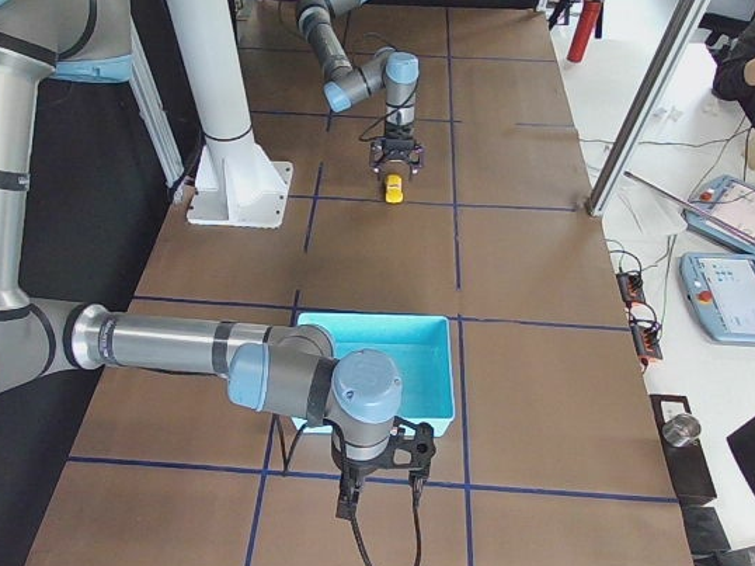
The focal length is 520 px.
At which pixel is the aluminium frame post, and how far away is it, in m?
(686, 20), 1.016 m
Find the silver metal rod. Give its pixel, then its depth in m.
(722, 222), 1.497 m
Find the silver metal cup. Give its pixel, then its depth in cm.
(678, 430), 108.0 cm
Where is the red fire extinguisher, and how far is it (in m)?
(577, 51), 2.087 m
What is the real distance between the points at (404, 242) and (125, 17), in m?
0.85
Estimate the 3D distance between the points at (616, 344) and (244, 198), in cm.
102.0
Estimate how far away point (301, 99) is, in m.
1.76
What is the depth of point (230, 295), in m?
1.28
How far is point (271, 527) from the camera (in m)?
0.96
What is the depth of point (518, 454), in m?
1.04
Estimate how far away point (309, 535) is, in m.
0.96
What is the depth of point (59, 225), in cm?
108.9
